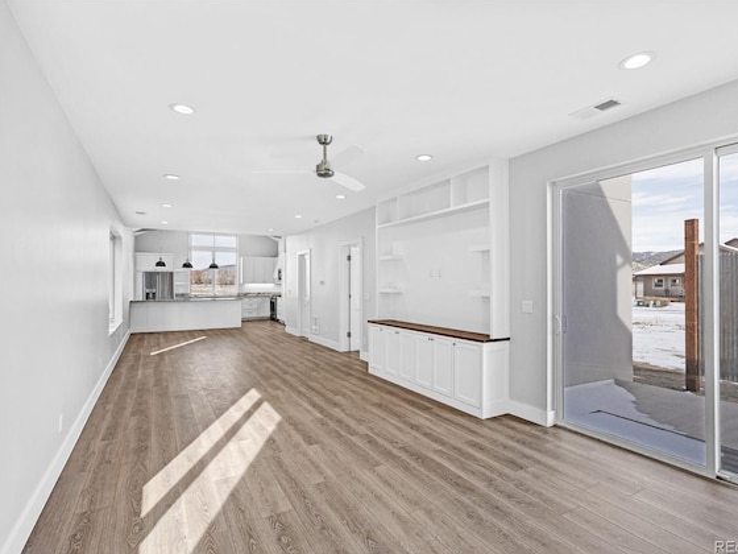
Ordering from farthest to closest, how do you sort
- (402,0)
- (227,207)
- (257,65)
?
(227,207) > (257,65) > (402,0)

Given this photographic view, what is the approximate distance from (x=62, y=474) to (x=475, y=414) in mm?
3455

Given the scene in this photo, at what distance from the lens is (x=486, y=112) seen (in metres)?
3.09

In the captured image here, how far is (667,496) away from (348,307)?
19.4ft

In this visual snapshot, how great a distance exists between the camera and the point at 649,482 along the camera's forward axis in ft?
8.86

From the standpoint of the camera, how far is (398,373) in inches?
210

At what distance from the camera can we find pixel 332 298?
8.19m

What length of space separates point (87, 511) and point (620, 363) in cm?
398

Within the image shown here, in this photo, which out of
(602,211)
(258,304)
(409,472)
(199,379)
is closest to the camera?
(409,472)

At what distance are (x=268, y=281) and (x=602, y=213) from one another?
1248 cm

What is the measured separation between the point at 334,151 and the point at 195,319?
28.5ft

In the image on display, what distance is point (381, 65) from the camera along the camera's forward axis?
243 cm

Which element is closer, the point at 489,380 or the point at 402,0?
the point at 402,0

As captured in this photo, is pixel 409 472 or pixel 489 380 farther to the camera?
pixel 489 380

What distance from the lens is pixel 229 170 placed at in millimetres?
4719

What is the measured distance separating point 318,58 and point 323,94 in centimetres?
43

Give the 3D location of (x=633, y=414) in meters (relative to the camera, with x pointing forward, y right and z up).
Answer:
(3.29, 2.18, -1.14)

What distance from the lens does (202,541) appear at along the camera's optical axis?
215 centimetres

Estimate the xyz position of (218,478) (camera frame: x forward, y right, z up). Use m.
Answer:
(2.84, -1.04, -1.40)

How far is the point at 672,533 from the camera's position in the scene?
2.16m

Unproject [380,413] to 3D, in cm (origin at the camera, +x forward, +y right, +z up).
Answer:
(420, 12, -141)

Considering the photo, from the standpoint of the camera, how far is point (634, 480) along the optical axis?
273 centimetres
